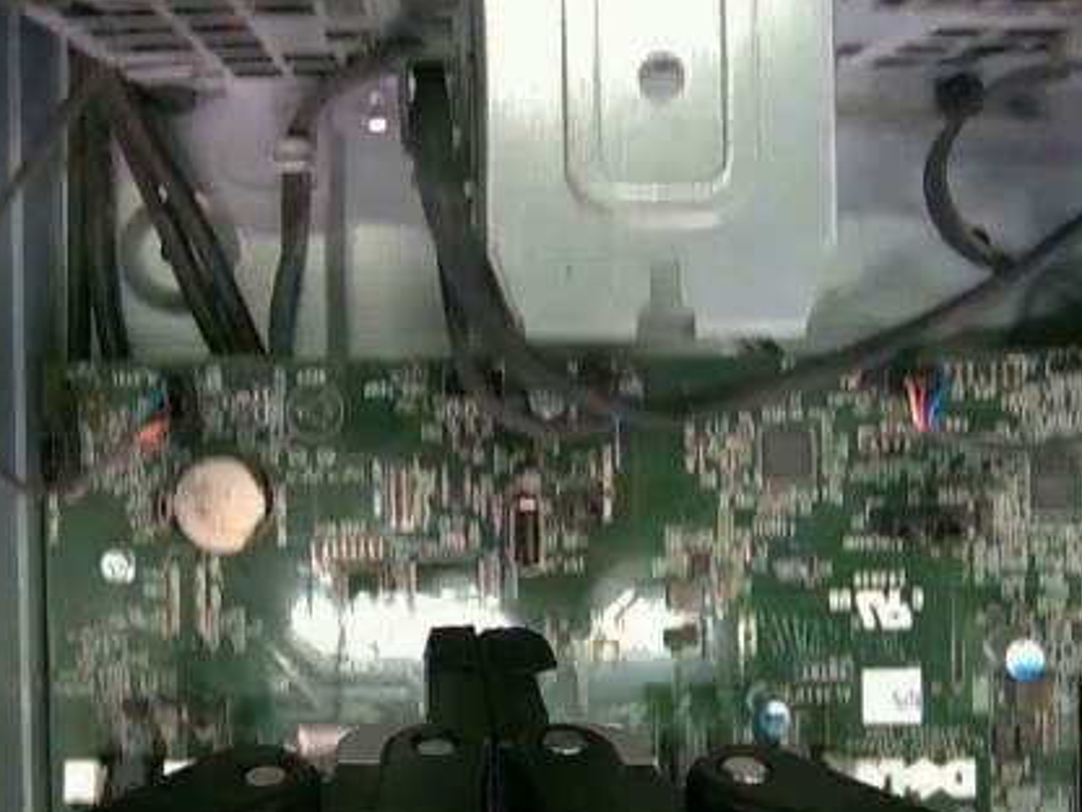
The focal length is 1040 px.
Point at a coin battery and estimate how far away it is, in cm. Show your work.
Location: (217, 503)
Edges: (172, 504), (269, 504)
Size in the image = 269 - 172 = 97 px
Real size ~ 2.1 cm
Depth = focal length * real size / size in the image = 1040 * 2.1 / 97 = 22.5 cm
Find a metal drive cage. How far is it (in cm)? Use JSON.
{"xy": [656, 32], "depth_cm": 14.2}
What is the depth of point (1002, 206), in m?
0.235
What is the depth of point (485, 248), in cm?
14.4
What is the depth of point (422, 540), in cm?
22.5
